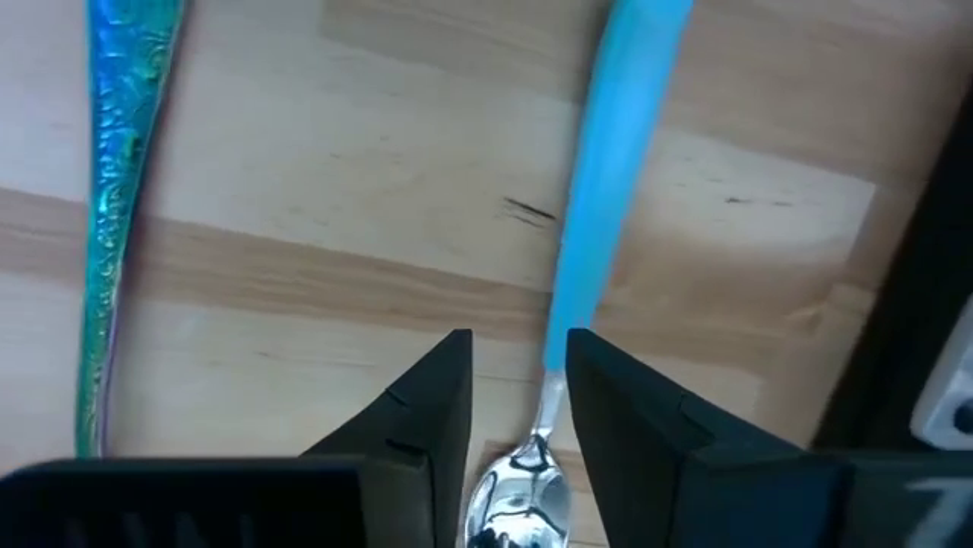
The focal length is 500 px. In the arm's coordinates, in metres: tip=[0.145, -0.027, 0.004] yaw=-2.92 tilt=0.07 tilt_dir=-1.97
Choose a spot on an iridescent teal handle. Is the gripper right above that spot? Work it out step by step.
Iridescent teal handle: at (133, 25)
Spot straight below the gripper: (525, 328)
Error right in the image: about -0.080 m
Error up in the image: about 0.067 m
Image right, in the arm's axes = (cos(yaw), sin(yaw)) = (cos(-2.92), sin(-2.92)) = (-0.976, -0.220)
Image up, in the arm's axes = (-sin(yaw), cos(yaw)) = (0.220, -0.976)
Move = error right * image right + error up * image up = -0.080 * (-0.976, -0.220) + 0.067 * (0.220, -0.976) = (0.093, -0.048) m
New position = tip + move = (0.145, -0.027) + (0.093, -0.048) = (0.238, -0.075) m
Length of the move = sqrt(0.093^2 + (-0.048)^2) = 0.105 m
Lined up (within 0.02 m)? 0.105 >= 0.02, so no
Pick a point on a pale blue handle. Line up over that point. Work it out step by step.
Pale blue handle: at (646, 22)
Spot straight below the gripper: (525, 328)
Error right in the image: about 0.023 m
Error up in the image: about 0.069 m
Image right, in the arm's axes = (cos(yaw), sin(yaw)) = (cos(-2.92), sin(-2.92)) = (-0.976, -0.220)
Image up, in the arm's axes = (-sin(yaw), cos(yaw)) = (0.220, -0.976)
Move = error right * image right + error up * image up = 0.023 * (-0.976, -0.220) + 0.069 * (0.220, -0.976) = (-0.007, -0.072) m
New position = tip + move = (0.145, -0.027) + (-0.007, -0.072) = (0.138, -0.099) m
Length of the move = sqrt((-0.007)^2 + (-0.072)^2) = 0.072 m
Lined up before moving (within 0.02 m)? 0.072 >= 0.02, so no
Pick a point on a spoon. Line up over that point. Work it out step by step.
Spoon: at (519, 510)
Spot straight below the gripper: (525, 328)
Error right in the image: about 0.000 m
Error up in the image: about -0.050 m
Image right, in the arm's axes = (cos(yaw), sin(yaw)) = (cos(-2.92), sin(-2.92)) = (-0.976, -0.220)
Image up, in the arm's axes = (-sin(yaw), cos(yaw)) = (0.220, -0.976)
Move = error right * image right + error up * image up = 0.000 * (-0.976, -0.220) + (-0.050) * (0.220, -0.976) = (-0.011, 0.049) m
New position = tip + move = (0.145, -0.027) + (-0.011, 0.049) = (0.134, 0.022) m
Length of the move = sqrt((-0.011)^2 + 0.049^2) = 0.050 m
Lined up before moving (within 0.02 m)? 0.050 >= 0.02, so no
